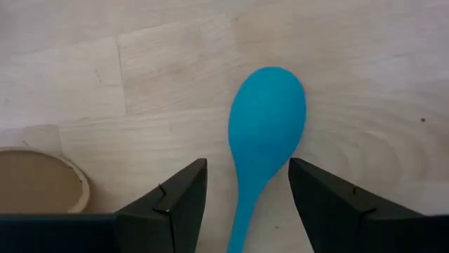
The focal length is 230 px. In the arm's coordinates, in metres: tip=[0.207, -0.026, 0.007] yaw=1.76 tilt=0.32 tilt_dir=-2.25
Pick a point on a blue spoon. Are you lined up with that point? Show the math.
Blue spoon: at (266, 133)
Where the gripper would land: (247, 166)
Offset right in the picture ≈ 0.009 m
Offset up in the picture ≈ 0.016 m
Picture right, in the arm's axes = (cos(yaw), sin(yaw)) = (cos(1.76), sin(1.76)) = (-0.188, 0.982)
Picture up, in the arm's axes = (-sin(yaw), cos(yaw)) = (-0.982, -0.188)
Move = offset right * picture right + offset up * picture up = 0.009 * (-0.188, 0.982) + 0.016 * (-0.982, -0.188) = (-0.017, 0.006) m
New position = tip + move = (0.207, -0.026) + (-0.017, 0.006) = (0.190, -0.020) m
Distance to move = sqrt((-0.017)^2 + 0.006^2) = 0.018 m
Lined up (within 0.02 m)? 0.018 < 0.02, so yes
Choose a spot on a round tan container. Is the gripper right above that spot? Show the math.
Round tan container: at (38, 186)
Where the gripper would land: (247, 166)
Offset right in the picture ≈ -0.109 m
Offset up in the picture ≈ -0.015 m
Picture right, in the arm's axes = (cos(yaw), sin(yaw)) = (cos(1.76), sin(1.76)) = (-0.188, 0.982)
Picture up, in the arm's axes = (-sin(yaw), cos(yaw)) = (-0.982, -0.188)
Move = offset right * picture right + offset up * picture up = -0.109 * (-0.188, 0.982) + (-0.015) * (-0.982, -0.188) = (0.035, -0.104) m
New position = tip + move = (0.207, -0.026) + (0.035, -0.104) = (0.242, -0.130) m
Distance to move = sqrt(0.035^2 + (-0.104)^2) = 0.110 m
Lined up (within 0.02 m)? 0.110 >= 0.02, so no
